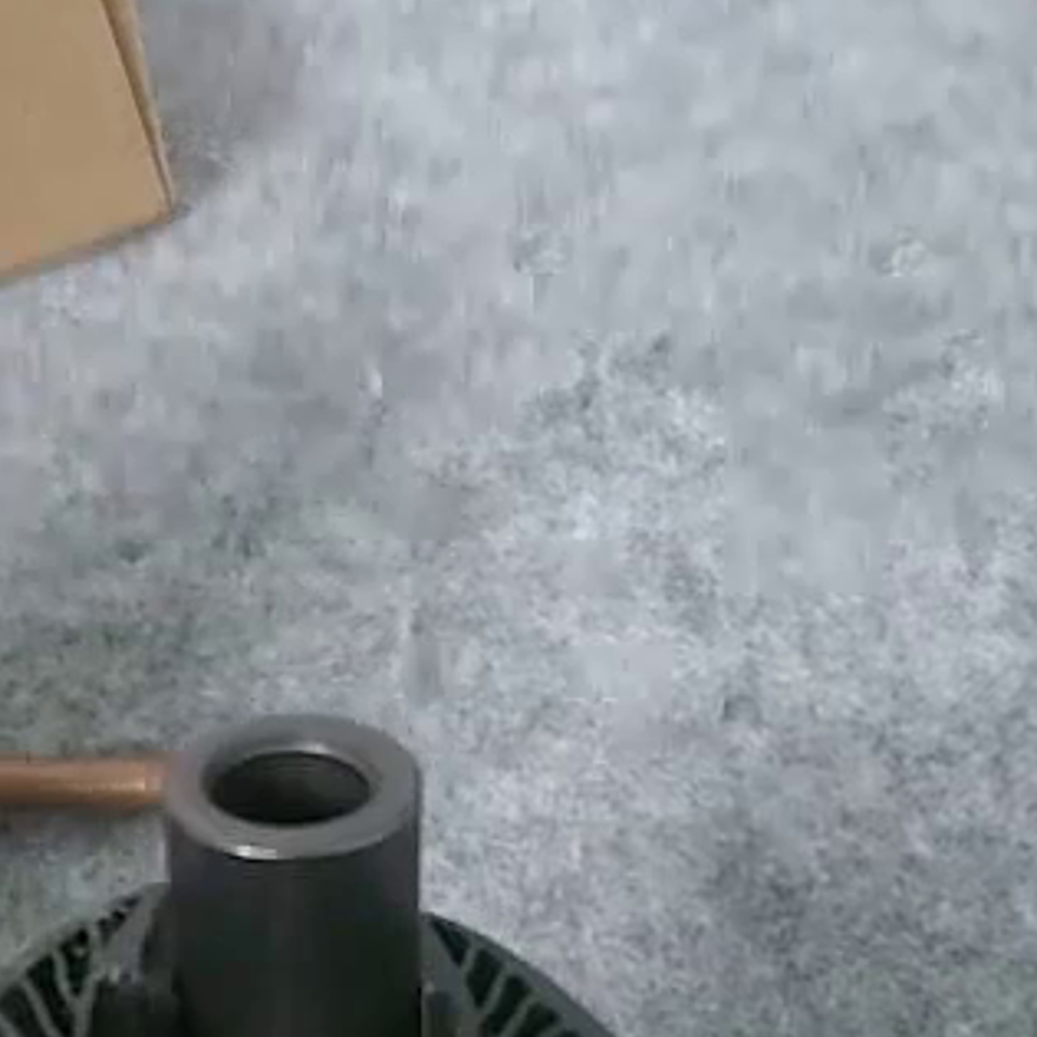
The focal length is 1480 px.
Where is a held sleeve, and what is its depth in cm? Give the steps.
Pixel: (291, 900)
Edges: (172, 966), (419, 966)
Size in pixels = 419 - 172 = 247 px
Actual size: about 1.9 cm
Depth = focal length * actual size / size in pixels = 1480 * 1.9 / 247 = 11.4 cm
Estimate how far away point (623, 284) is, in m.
0.300
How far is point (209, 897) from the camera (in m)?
0.110
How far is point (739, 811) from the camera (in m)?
0.248
